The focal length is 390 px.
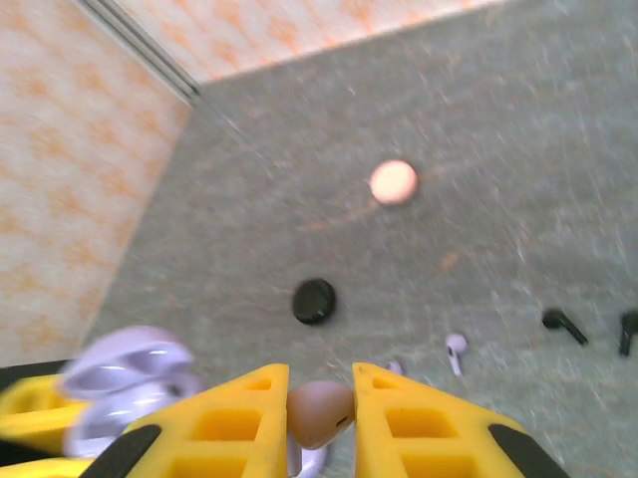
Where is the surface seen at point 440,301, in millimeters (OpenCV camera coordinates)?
(105, 59, 349)

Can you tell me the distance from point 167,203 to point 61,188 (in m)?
0.182

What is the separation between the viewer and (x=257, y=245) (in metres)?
0.500

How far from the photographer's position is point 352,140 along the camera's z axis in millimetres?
494

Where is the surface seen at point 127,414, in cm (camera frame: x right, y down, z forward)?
(-7.0, 6.4, 13.7)

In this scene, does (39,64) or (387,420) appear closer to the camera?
(387,420)

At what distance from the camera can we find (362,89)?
1.737 ft

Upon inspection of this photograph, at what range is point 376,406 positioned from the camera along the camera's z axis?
2.73 inches

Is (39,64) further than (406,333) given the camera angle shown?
Yes

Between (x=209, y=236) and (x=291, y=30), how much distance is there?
36.3 cm

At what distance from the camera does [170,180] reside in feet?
2.248

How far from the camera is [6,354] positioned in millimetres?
597

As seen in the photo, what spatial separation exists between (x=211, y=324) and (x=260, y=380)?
426mm

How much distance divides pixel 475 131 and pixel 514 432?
15.55 inches

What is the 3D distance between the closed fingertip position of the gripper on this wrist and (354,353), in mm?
288

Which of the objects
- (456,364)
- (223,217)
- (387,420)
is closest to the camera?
(387,420)

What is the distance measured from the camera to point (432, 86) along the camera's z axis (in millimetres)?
466

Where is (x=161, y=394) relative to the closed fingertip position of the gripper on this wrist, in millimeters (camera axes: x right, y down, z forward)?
(-57, 21, 42)

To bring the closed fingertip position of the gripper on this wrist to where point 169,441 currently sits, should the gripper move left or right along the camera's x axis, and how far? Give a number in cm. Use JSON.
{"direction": "left", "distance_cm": 2.4}

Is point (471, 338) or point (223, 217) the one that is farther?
point (223, 217)

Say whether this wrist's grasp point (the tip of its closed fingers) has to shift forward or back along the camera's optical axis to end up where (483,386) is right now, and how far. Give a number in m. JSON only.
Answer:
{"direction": "forward", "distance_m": 0.208}

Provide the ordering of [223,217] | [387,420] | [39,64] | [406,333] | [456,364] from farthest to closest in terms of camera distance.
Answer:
[39,64] → [223,217] → [406,333] → [456,364] → [387,420]

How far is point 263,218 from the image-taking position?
1.692 feet

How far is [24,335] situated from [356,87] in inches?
25.25

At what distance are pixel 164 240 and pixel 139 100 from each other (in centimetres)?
33.1

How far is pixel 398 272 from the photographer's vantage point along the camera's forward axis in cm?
38.2

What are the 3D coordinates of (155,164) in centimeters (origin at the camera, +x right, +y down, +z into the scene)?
(-34.3, -14.5, 79.3)
